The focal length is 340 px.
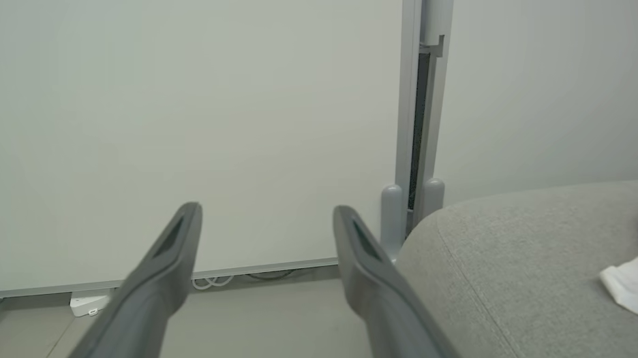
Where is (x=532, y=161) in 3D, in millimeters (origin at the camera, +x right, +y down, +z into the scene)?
(407, -33, 700)

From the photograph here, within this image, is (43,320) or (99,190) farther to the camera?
(43,320)

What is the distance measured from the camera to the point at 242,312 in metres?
0.693

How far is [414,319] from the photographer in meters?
0.072

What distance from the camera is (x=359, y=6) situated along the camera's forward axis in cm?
52.7

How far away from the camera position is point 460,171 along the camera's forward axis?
2.261ft

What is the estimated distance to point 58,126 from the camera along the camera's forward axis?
52.3 cm

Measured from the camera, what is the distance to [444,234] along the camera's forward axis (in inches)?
14.72

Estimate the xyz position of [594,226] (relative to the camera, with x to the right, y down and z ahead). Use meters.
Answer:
(0.246, 0.044, 0.325)

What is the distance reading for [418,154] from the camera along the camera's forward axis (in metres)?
0.666

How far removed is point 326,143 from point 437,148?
21.2 cm

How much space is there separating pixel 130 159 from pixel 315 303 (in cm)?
47.8

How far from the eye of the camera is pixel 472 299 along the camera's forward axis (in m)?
0.292

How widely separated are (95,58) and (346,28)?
39.9cm

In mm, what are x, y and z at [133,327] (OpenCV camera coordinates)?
(-37, 30, 61)

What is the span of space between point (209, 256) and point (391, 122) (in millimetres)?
449

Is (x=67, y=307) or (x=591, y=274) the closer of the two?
(x=591, y=274)

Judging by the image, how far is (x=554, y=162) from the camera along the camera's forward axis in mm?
707

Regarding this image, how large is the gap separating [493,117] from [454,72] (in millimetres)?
119

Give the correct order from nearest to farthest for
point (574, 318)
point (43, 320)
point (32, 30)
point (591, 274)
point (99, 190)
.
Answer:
point (574, 318) → point (591, 274) → point (32, 30) → point (99, 190) → point (43, 320)

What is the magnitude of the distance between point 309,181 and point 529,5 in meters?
0.448

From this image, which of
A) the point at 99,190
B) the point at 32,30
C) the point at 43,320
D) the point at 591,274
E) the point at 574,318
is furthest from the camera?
the point at 43,320

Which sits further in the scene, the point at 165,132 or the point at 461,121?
the point at 461,121
